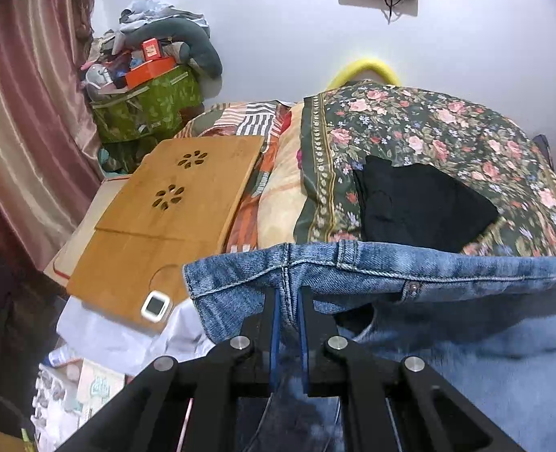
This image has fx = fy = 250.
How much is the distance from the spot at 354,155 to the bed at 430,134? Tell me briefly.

The spot at 354,155 and the bed at 430,134 sit about 240 millimeters from each other.

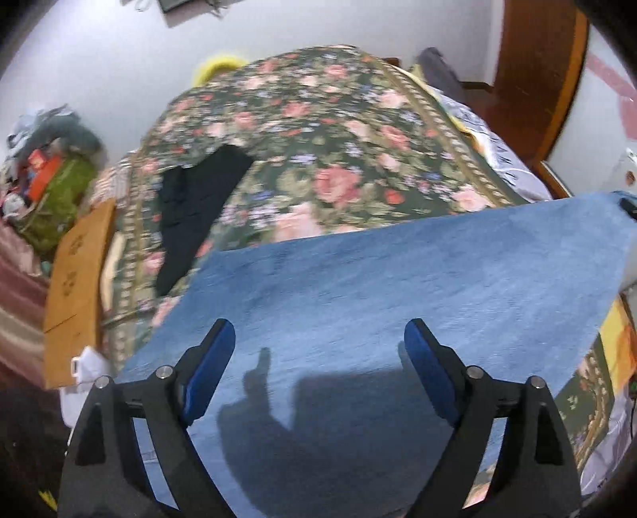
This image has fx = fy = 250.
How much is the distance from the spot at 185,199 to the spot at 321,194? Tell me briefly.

The spot at 185,199 and the spot at 321,194 sit about 285 millimeters from each other.

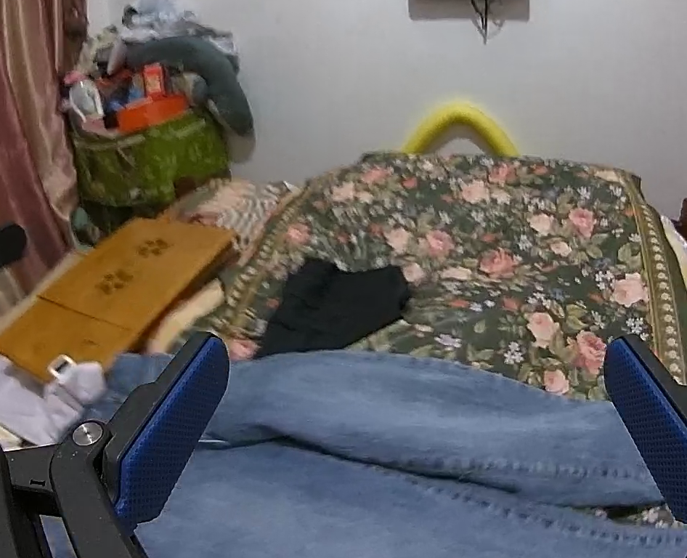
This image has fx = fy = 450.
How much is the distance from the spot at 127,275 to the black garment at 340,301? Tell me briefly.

The spot at 127,275 and the black garment at 340,301 sit about 477 millimeters from each other.

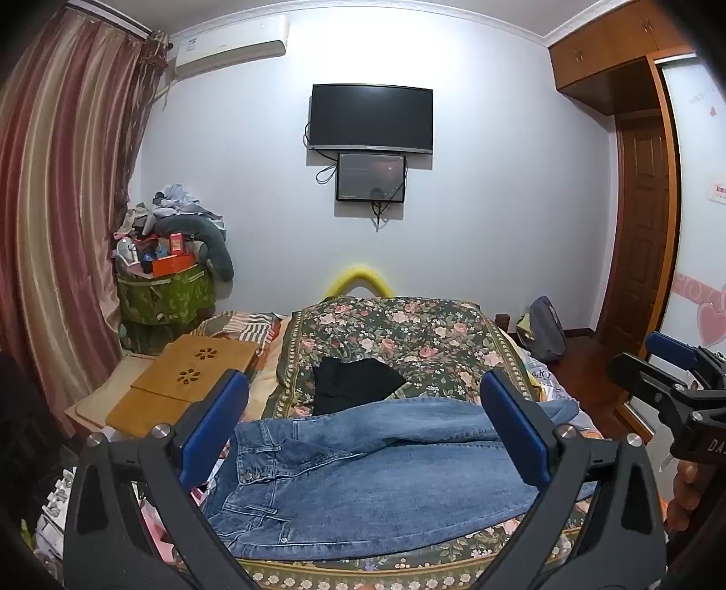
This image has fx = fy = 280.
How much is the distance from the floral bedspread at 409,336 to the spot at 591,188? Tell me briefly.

The floral bedspread at 409,336 and the spot at 591,188 sit about 2050 millimeters from each other.

